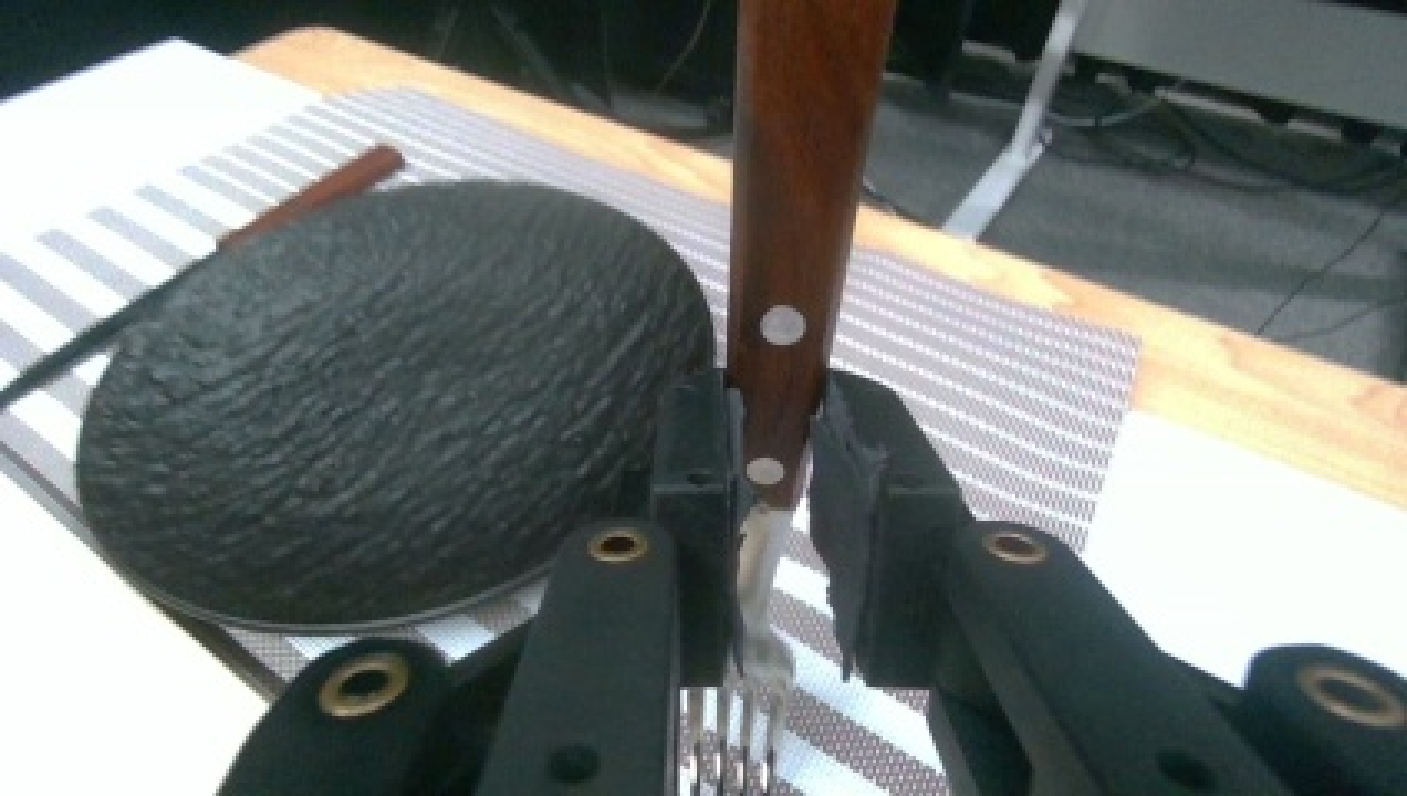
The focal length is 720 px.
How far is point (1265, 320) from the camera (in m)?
1.208
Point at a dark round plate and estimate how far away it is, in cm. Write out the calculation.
Location: (370, 422)
Endpoints: (96, 538), (691, 276)
Size in the image = sqrt((691 - 96)^2 + (538 - 276)^2) = 650 px
Real size: about 20.0 cm
Distance from the camera = focal length * real size / size in the image = 720 * 20.0 / 650 = 22.2 cm
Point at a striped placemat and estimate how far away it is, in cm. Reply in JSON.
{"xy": [1010, 376], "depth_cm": 27.4}
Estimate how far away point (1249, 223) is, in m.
1.388
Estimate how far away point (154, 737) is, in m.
0.184
